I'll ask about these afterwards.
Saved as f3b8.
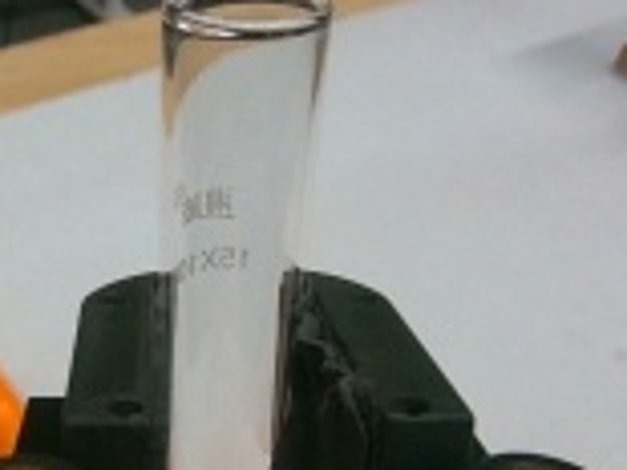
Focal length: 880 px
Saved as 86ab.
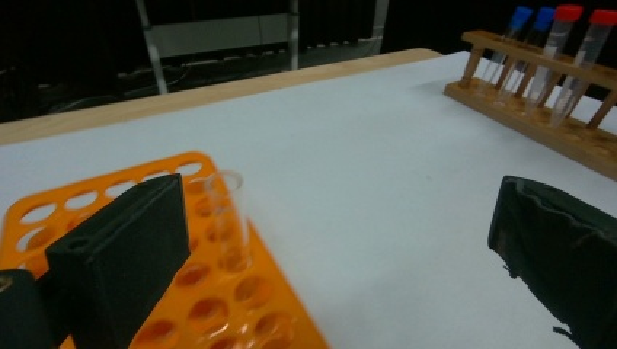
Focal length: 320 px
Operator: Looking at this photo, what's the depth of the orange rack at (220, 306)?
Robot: 5.9 in or so.
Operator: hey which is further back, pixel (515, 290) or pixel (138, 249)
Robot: It would be pixel (515, 290).
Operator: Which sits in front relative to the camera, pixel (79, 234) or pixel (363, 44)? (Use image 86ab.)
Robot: Should be pixel (79, 234).
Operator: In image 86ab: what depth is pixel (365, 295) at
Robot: Estimated at 8.1 in.
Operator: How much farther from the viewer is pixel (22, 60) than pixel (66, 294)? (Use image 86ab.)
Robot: Around 56.4 in deeper.
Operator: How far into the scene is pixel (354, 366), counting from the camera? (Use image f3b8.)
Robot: Maybe 3.2 in.
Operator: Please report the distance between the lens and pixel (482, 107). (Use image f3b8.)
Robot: The camera is 16.7 in from pixel (482, 107).
